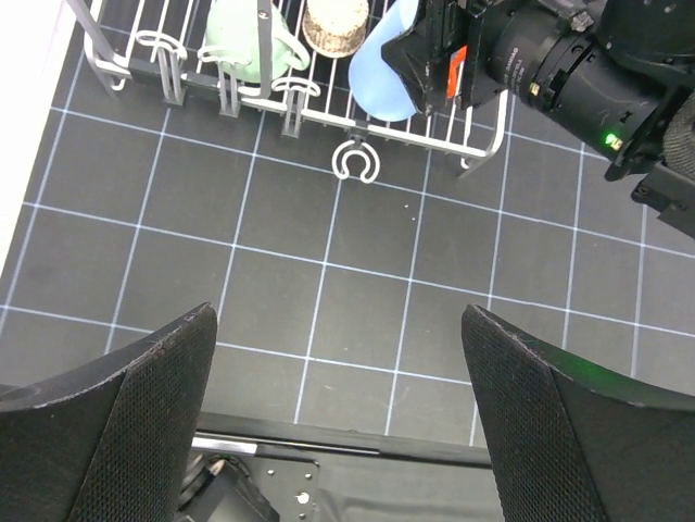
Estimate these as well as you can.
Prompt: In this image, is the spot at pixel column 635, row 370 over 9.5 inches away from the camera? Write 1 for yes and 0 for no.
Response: 1

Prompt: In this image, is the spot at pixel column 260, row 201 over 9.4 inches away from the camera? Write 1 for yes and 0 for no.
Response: 1

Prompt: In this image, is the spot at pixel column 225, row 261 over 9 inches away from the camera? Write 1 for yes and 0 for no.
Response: 1

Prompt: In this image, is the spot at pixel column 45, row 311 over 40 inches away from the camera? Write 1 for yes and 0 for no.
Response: 0

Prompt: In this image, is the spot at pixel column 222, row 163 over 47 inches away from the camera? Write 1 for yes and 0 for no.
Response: 0

